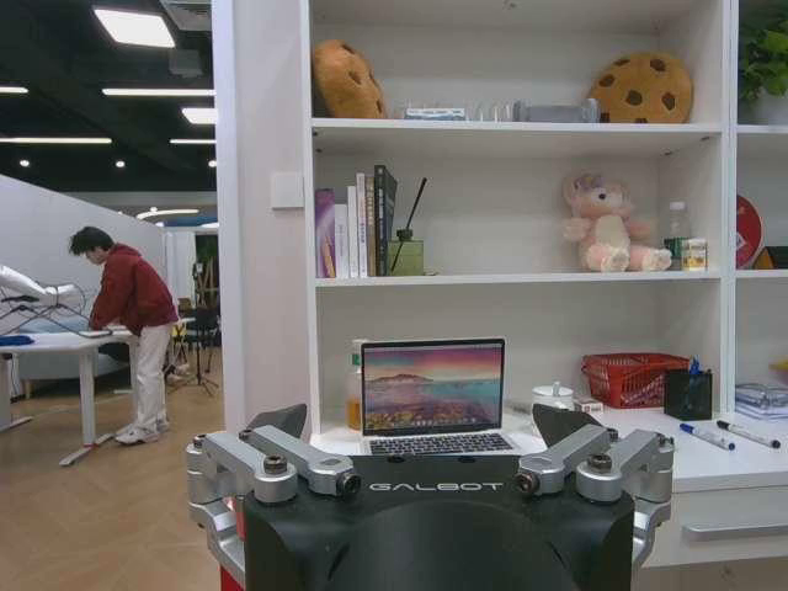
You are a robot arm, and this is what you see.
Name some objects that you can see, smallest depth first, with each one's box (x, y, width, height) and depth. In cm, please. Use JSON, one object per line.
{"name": "marker pen", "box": [680, 422, 55, 29], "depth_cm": 95.5}
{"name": "silver laptop", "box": [362, 337, 155, 119], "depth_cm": 100.8}
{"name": "cookie-shaped pillow", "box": [313, 39, 74, 79], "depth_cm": 104.4}
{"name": "bottle with yellow liquid", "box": [346, 339, 20, 91], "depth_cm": 109.4}
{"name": "black pen holder", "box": [664, 369, 49, 52], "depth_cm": 110.1}
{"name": "book", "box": [347, 186, 13, 92], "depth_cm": 110.8}
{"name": "book", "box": [315, 188, 21, 90], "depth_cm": 110.9}
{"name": "book", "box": [334, 203, 16, 75], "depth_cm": 111.3}
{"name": "book", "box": [374, 165, 24, 111], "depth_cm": 111.4}
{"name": "green potted plant", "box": [738, 2, 50, 122], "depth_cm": 117.4}
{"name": "green reed diffuser", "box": [388, 177, 39, 99], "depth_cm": 118.8}
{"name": "red plastic basket", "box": [582, 353, 108, 56], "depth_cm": 120.5}
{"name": "cookie-shaped pillow", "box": [589, 53, 104, 70], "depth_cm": 123.3}
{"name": "pink plush toy", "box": [563, 174, 108, 98], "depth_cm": 125.8}

